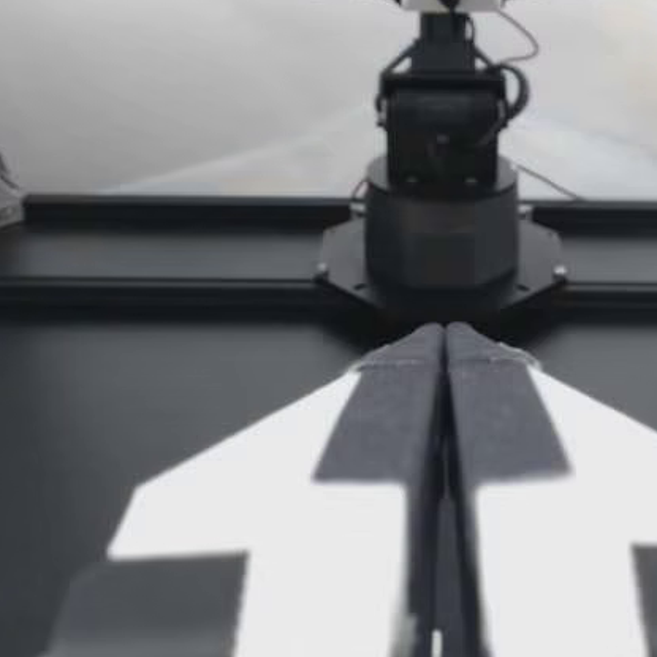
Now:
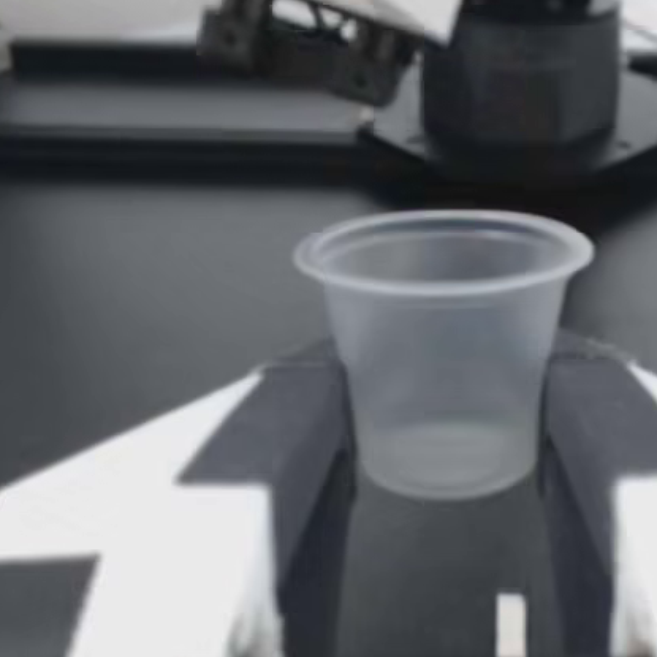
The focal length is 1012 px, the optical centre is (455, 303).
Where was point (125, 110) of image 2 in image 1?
[124, 258]
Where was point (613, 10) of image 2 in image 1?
[513, 184]
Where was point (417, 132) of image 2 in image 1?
[363, 280]
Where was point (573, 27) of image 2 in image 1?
[483, 201]
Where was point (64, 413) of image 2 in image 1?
[107, 513]
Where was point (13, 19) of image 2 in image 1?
[23, 180]
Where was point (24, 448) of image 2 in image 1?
[81, 540]
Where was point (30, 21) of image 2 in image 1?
[35, 177]
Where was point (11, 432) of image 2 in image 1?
[70, 529]
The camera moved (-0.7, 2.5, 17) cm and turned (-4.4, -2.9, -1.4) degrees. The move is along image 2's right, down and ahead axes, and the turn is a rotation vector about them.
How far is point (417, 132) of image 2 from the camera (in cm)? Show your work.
In image 1: (363, 280)
Lens distortion: small
Without the rotation = (363, 280) rotated by (4.4, 2.9, 1.4) degrees = (416, 201)
Parallax in y = 201 - 132 = 69 px
Pixels from centre = 201 - 303 = -102 px
Depth = (focal length × move down - pixels from centre × move ahead) / parallax = (1012 × 2.5 - (-102) × 17) / 69 = (2530 - (-1734)) / 69 = 4264 / 69 = 61.8 cm
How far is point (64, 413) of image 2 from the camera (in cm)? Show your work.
In image 1: (107, 513)
Lens distortion: small
Without the rotation = (107, 513) rotated by (4.4, 2.9, 1.4) degrees = (163, 423)
Parallax in x = 163 - 64 = 99 px
Pixels from centre = 163 - 455 = -292 px
Depth = (focal length × move right - pixels from centre × move ahead) / parallax = (1012 × (-0.7) - (-292) × 17) / 99 = (-708.4 - (-4964)) / 99 = 4255.6 / 99 = 43.0 cm
